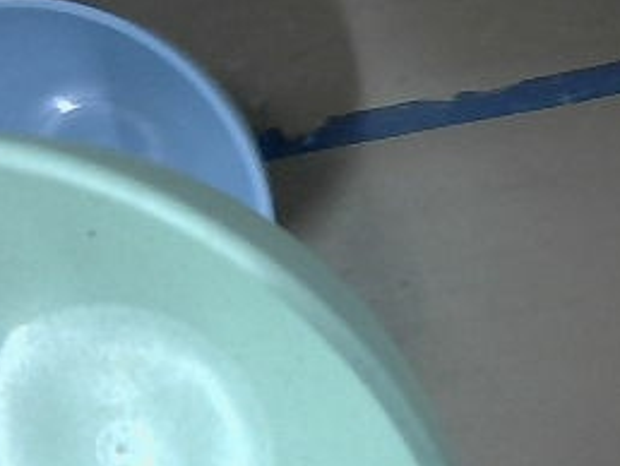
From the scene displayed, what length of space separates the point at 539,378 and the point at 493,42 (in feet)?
0.38

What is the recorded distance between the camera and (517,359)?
14.77 inches

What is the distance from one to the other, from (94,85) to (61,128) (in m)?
0.02

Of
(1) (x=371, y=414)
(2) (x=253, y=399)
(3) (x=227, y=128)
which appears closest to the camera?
(1) (x=371, y=414)

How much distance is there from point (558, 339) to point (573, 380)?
0.02 metres

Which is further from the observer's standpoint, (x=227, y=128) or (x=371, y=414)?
(x=227, y=128)

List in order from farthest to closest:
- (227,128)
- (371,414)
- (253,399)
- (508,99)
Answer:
1. (508,99)
2. (227,128)
3. (253,399)
4. (371,414)

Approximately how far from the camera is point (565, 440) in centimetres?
38.1

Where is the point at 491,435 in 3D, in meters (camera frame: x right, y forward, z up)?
(0.063, 0.386, -0.071)

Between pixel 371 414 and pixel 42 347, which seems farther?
pixel 42 347

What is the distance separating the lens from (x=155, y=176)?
0.15m

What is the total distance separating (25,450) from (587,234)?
0.686 ft

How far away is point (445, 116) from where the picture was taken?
354 mm

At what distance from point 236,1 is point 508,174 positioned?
0.338ft

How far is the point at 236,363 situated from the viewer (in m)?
0.19

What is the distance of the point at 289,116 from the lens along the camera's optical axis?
36.3cm

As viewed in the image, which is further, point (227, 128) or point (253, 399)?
point (227, 128)

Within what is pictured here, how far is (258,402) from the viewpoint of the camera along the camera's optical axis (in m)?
0.20

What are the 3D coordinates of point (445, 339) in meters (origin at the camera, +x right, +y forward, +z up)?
(0.046, 0.378, -0.036)

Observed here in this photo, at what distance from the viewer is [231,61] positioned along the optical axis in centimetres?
36.1

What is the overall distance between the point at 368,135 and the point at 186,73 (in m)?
0.07

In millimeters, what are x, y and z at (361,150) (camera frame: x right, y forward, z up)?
(17, 362, 27)

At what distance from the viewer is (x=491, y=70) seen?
34.6 cm
